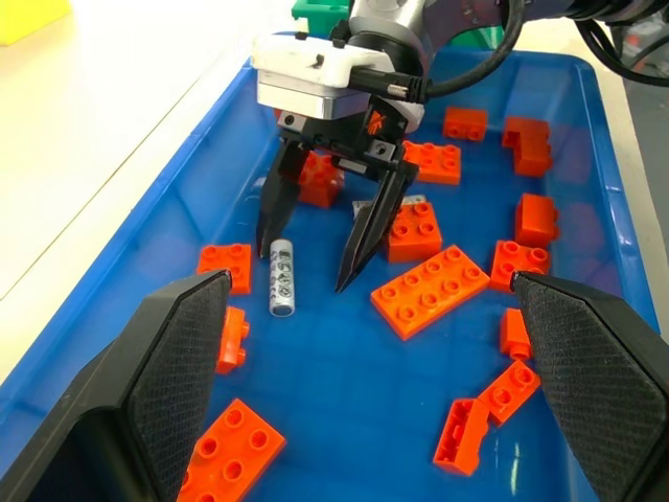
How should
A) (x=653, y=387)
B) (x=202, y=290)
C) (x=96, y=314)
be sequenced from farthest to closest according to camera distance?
(x=96, y=314) → (x=202, y=290) → (x=653, y=387)

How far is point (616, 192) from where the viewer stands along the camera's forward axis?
0.198 meters

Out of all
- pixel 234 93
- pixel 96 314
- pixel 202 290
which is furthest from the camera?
pixel 234 93

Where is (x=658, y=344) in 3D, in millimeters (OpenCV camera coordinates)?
(52, 15, 65)

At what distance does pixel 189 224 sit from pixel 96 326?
0.077 m

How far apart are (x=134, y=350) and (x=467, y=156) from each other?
28.0cm

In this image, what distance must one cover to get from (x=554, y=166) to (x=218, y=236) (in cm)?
22.2

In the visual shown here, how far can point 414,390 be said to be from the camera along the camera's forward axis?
0.198 metres

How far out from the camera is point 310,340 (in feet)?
0.712

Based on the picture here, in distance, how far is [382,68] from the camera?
177 millimetres

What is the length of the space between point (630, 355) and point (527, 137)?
10.33 inches

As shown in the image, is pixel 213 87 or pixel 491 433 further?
pixel 213 87

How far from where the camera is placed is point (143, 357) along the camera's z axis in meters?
0.062

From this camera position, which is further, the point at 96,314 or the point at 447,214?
the point at 447,214

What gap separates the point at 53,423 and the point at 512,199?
272mm

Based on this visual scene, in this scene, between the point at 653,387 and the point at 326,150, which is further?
the point at 326,150

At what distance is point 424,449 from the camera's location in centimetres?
18.2

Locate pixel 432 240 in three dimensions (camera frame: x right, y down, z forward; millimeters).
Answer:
(55, -8, 233)

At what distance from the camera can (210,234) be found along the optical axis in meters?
0.254

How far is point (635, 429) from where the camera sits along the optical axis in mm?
61

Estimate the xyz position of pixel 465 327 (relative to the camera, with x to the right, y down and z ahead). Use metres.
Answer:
(0.069, 0.039, 0.216)

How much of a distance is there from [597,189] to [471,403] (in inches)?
4.88

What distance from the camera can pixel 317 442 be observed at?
0.186 meters
